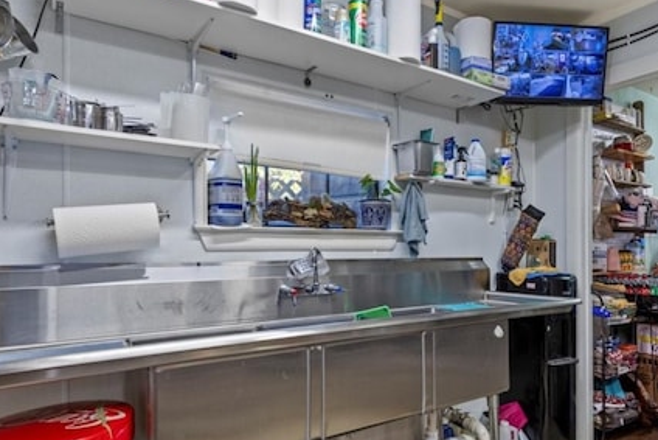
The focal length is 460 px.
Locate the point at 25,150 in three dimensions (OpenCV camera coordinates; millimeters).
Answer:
(-1017, -227, 1667)

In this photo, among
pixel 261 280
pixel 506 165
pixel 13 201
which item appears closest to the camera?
pixel 13 201

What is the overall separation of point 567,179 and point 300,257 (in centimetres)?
183

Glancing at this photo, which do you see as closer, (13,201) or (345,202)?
(13,201)

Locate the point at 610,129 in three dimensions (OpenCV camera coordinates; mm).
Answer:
(2238, -706, 3628)

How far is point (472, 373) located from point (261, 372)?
965mm

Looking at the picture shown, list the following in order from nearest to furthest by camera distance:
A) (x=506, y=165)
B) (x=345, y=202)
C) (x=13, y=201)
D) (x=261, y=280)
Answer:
(x=13, y=201) < (x=261, y=280) < (x=345, y=202) < (x=506, y=165)

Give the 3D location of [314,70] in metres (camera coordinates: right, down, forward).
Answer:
(-0.06, -0.70, 2.31)

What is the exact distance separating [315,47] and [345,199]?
0.72 meters

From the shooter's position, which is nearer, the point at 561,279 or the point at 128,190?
the point at 128,190

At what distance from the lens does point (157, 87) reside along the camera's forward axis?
1943mm

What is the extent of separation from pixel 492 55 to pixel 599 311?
5.78 feet

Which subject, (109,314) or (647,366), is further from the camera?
(647,366)

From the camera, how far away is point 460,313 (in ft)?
5.96

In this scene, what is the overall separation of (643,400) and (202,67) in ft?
11.7

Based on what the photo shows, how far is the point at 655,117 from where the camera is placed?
4336mm

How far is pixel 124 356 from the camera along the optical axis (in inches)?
44.9

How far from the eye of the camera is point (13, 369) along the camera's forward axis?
1.02 metres

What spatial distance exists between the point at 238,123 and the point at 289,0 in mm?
537

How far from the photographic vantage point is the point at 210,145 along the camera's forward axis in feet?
5.85

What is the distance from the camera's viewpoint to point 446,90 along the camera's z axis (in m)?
2.52

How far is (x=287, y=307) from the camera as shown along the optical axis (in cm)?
199

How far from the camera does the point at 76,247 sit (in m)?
1.58
